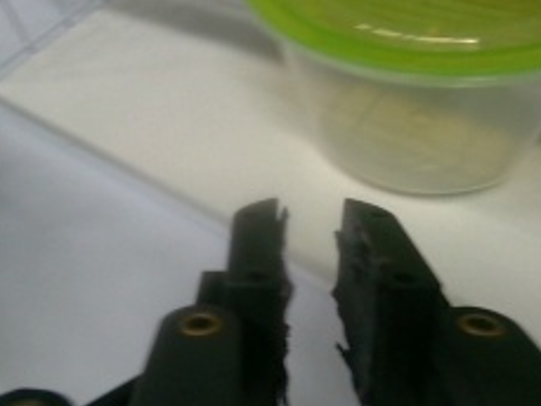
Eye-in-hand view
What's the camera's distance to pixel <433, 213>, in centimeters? Approx. 16.1 cm.
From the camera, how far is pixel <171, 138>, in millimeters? Approx. 200 mm.
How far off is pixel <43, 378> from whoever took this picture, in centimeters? Approx. 15.8 cm.
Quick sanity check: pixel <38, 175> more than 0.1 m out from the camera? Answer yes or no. Yes.
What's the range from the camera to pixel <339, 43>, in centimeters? Approx. 12.2 cm.
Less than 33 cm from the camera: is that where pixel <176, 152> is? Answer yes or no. Yes.
